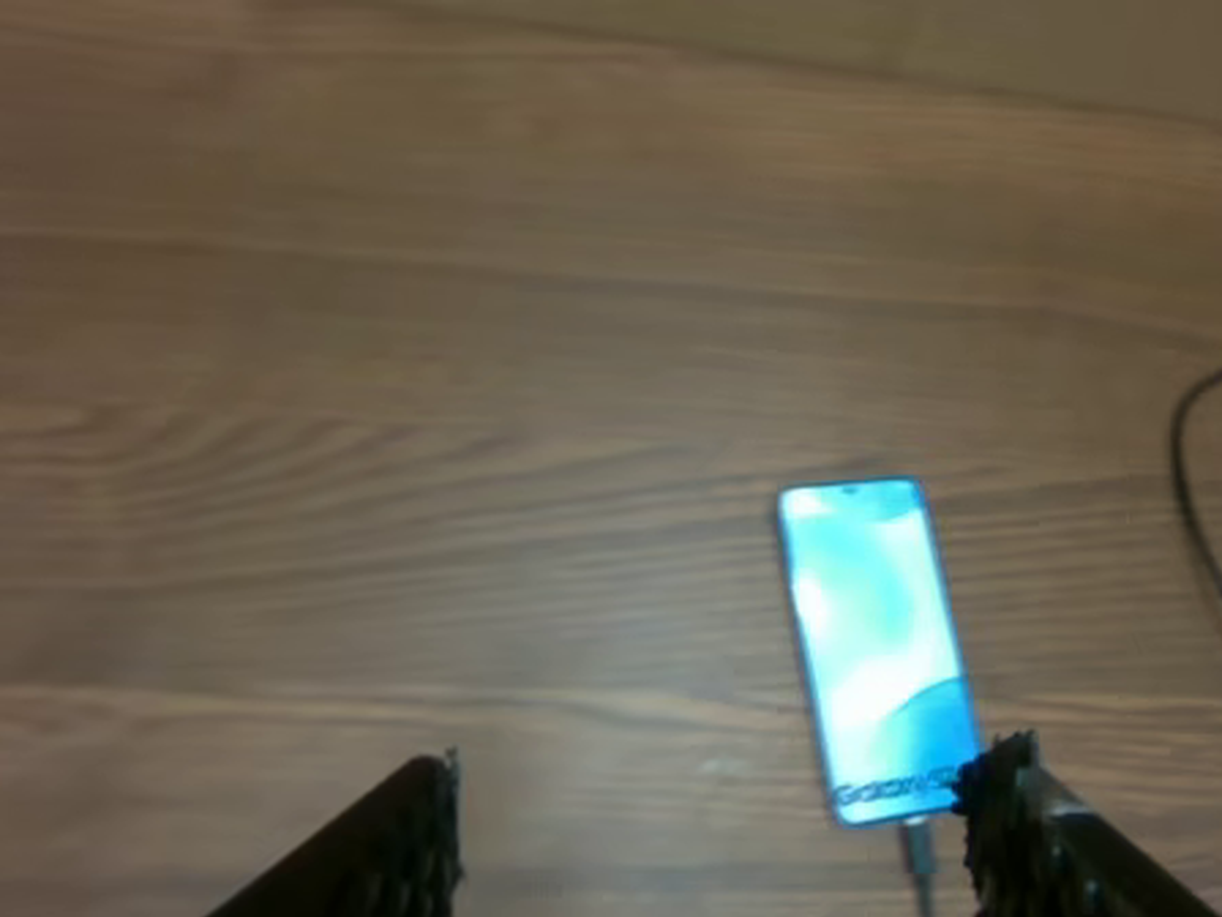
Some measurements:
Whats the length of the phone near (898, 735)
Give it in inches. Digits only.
6.1
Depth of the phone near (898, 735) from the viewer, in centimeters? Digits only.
40.4
